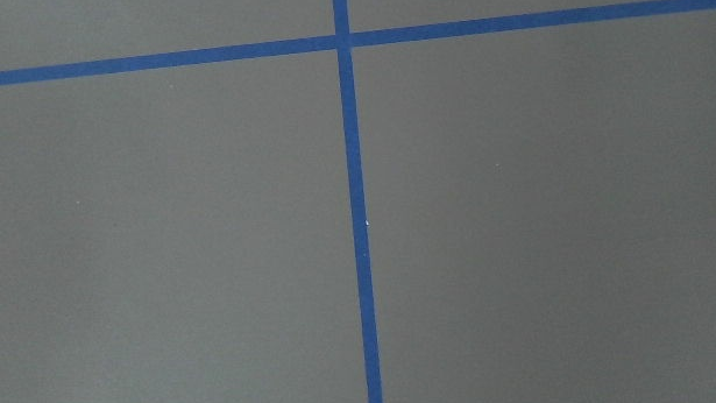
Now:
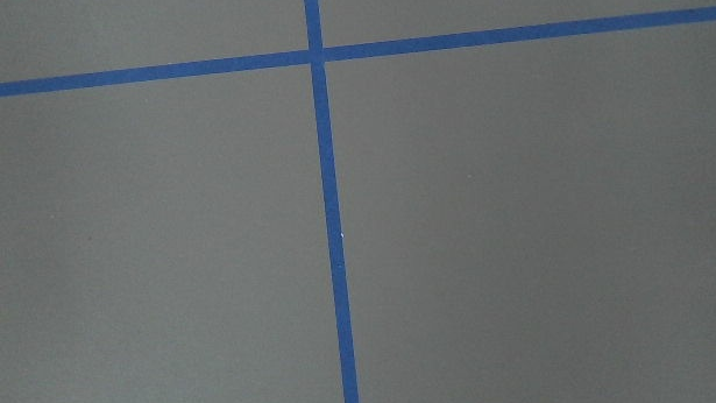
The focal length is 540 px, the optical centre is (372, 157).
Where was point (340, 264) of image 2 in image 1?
[365, 254]
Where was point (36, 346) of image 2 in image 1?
[64, 330]
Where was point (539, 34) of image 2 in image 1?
[572, 20]
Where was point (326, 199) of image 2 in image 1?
[352, 188]
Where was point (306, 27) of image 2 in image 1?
[333, 12]
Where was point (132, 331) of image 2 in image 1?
[157, 316]
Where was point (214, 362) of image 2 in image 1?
[239, 349]
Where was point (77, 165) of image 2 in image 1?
[103, 151]
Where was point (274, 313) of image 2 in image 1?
[298, 301]
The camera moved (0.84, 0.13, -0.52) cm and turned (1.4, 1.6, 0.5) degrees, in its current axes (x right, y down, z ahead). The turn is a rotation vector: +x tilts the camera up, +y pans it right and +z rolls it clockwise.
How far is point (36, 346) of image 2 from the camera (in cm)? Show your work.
Same point in image 1: (64, 330)
Lens distortion: small
With the camera's turn undone = (64, 330) rotated by (-1.4, -1.6, -0.5) degrees = (43, 351)
Disparity in x = 43 - 36 = 7 px, too small to triangulate
Estimated depth ~ 39.0 cm
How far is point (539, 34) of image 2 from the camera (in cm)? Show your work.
Same point in image 1: (572, 20)
Lens distortion: small
With the camera's turn undone = (572, 20) rotated by (-1.4, -1.6, -0.5) degrees = (553, 34)
Disparity in x = 553 - 539 = 14 px
Pixels from centre = 553 - 372 = 181 px
Depth = (focal length * move right - pixels from centre * move ahead) / disparity = (540 * 0.84 - 181 * (-0.52)) / 14 = (453.6 - (-94.12)) / 14 = 547.72 / 14 = 39.1 cm
